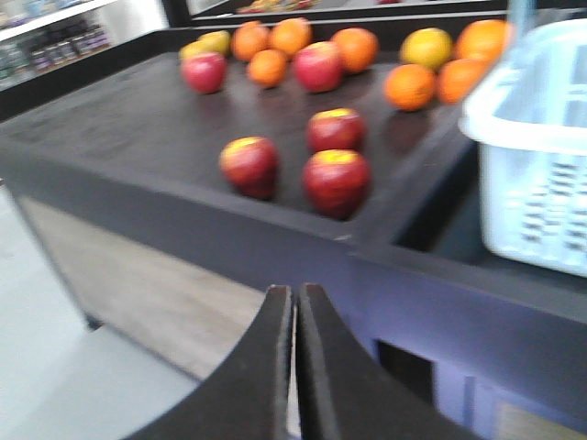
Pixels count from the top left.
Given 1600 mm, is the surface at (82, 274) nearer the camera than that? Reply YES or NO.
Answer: YES
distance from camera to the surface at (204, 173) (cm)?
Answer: ~71.5 cm
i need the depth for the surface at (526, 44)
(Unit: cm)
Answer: ~46.2 cm
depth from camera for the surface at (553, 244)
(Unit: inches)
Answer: ~15.2 in
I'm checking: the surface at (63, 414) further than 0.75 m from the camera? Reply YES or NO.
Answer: YES
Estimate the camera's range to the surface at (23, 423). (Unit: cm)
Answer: ~123.0 cm
